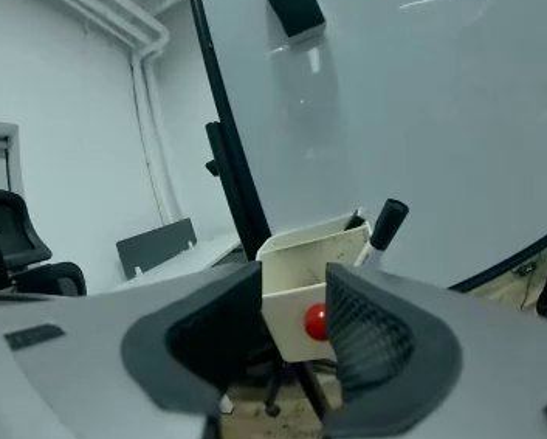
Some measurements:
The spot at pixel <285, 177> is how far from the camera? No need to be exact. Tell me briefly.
About 29 centimeters.

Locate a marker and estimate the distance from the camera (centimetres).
<385, 221>, 17 centimeters

